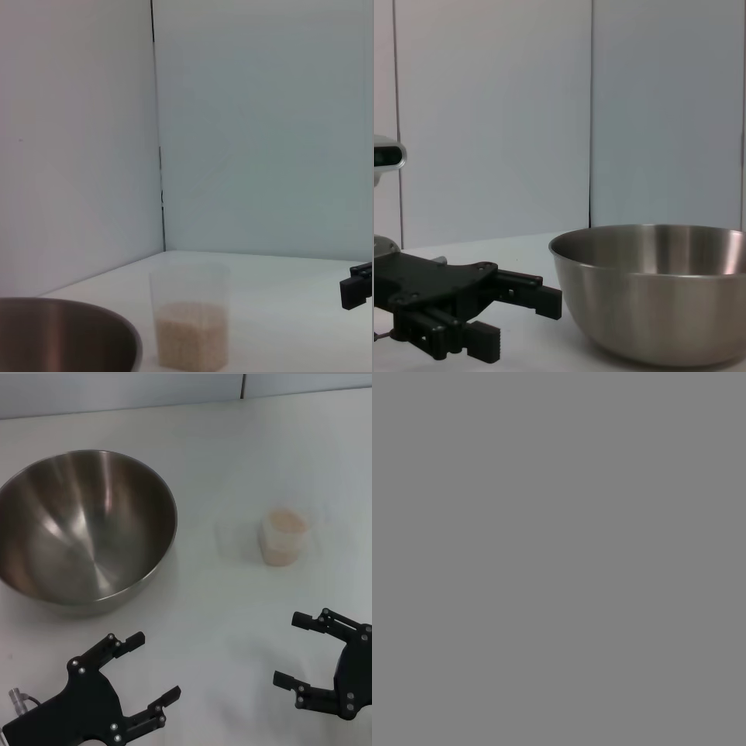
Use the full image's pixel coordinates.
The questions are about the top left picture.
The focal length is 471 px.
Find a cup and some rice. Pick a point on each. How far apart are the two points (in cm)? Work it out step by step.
Cup: pixel (191, 316), depth: about 38.3 cm
Rice: pixel (191, 335), depth: about 38.1 cm
Offset across the image: about 1.5 cm
Depth offset = 38.3 - 38.1 = 0.2 cm
Total distance = sqrt(offset across the image^2 + depth offset^2) = sqrt(1.5^2 + 0.2^2) = 1.5 cm
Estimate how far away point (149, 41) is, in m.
0.854
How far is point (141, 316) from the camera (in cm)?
53.3
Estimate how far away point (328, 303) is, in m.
0.550
